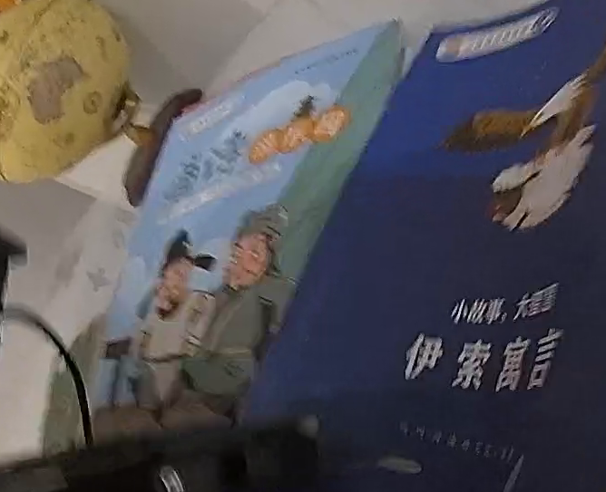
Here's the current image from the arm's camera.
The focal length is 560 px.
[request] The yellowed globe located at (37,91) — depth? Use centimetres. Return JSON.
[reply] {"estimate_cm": 44.3}
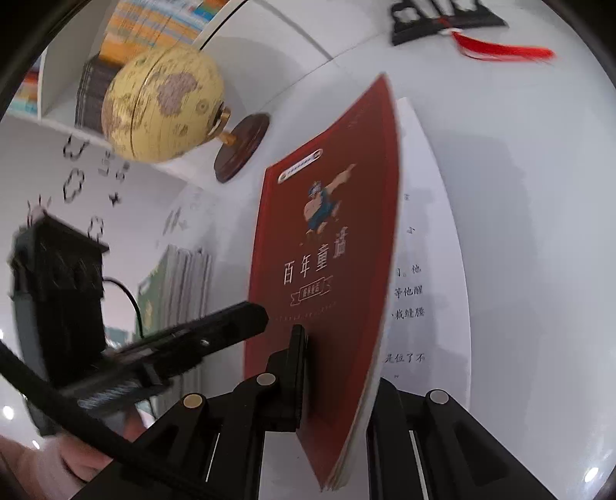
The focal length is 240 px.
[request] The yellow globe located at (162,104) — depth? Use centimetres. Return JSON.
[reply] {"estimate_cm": 17.7}
